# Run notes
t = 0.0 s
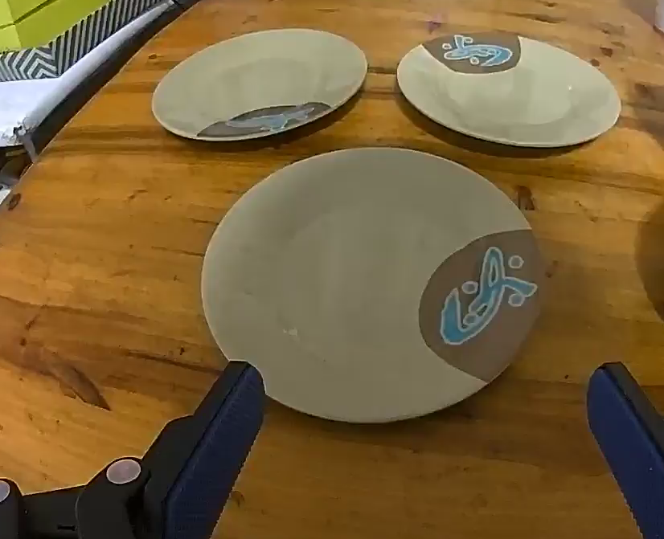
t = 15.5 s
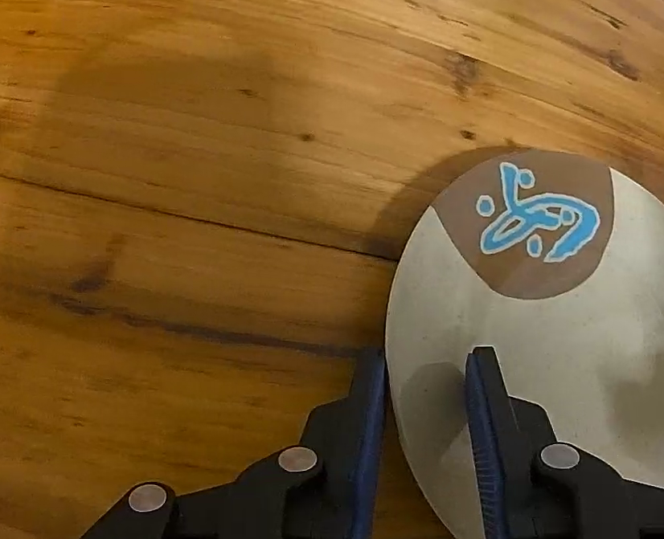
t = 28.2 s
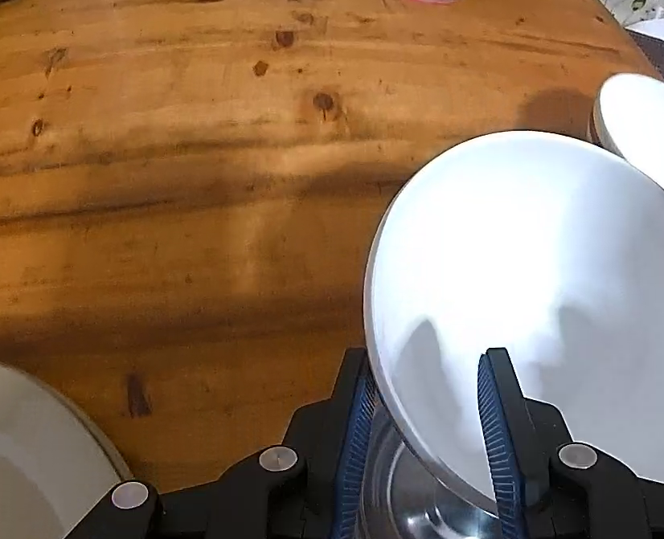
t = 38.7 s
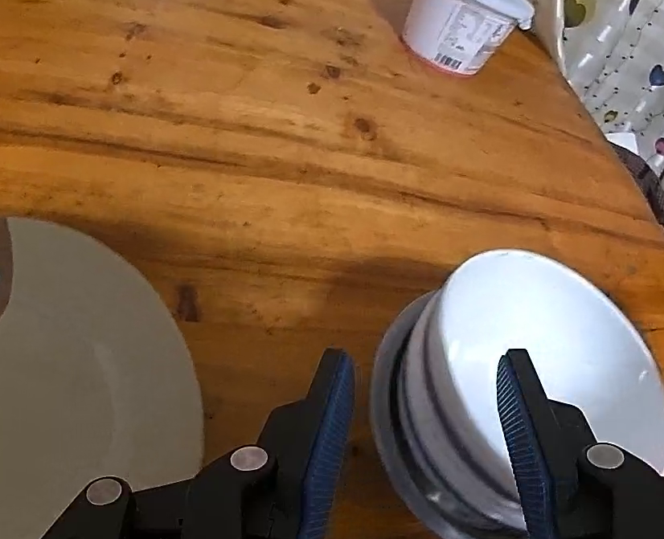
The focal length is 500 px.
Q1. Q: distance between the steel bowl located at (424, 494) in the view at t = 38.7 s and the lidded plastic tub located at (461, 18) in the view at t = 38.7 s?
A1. approximately 38.4 cm

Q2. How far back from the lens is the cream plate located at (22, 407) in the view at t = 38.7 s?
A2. approximately 14.6 cm

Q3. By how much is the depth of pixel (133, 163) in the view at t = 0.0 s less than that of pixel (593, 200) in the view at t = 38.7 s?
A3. 9.4 cm

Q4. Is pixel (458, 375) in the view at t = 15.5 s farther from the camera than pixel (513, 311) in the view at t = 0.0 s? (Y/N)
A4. N

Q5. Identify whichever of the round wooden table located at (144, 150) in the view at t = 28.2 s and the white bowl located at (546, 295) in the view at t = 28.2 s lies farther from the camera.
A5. the round wooden table

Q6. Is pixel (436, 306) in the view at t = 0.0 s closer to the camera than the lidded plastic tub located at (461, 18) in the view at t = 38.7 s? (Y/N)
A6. Y

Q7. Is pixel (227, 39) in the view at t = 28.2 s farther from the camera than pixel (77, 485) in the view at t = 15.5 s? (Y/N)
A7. Y

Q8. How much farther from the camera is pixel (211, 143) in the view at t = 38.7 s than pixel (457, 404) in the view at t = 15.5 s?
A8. 15.4 cm

